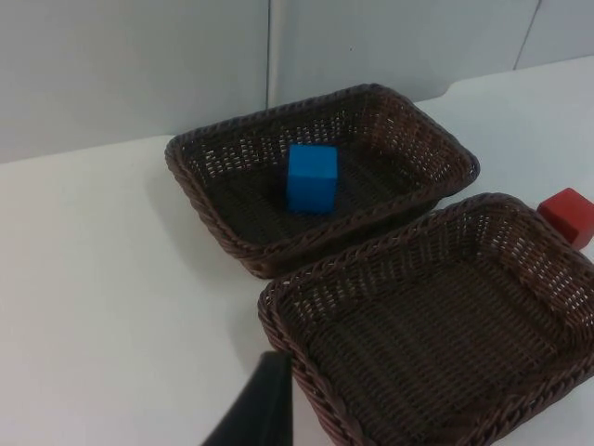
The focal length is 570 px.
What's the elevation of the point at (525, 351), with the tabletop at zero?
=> 1.6 centimetres
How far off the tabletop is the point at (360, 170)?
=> 1.7 centimetres
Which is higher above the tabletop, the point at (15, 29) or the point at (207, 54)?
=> the point at (15, 29)
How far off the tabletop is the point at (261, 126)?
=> 6.3 centimetres
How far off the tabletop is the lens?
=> 43.4 centimetres
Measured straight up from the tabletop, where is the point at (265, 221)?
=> 1.8 centimetres
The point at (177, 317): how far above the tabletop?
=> 0.0 centimetres
